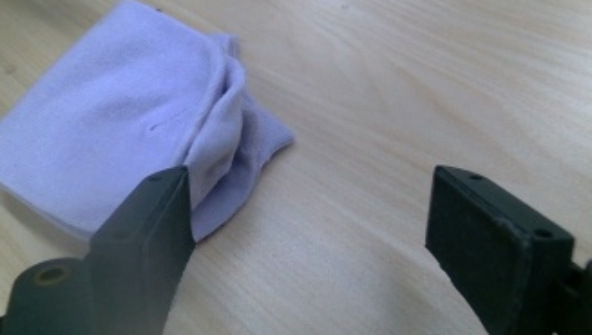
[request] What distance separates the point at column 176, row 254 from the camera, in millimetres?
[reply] 80
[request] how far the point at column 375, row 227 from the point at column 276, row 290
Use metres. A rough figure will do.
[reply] 0.04
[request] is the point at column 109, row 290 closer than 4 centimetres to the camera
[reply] no
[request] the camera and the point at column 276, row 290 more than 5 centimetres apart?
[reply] yes
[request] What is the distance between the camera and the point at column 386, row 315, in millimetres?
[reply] 118
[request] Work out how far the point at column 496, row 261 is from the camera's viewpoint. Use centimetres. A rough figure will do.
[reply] 7
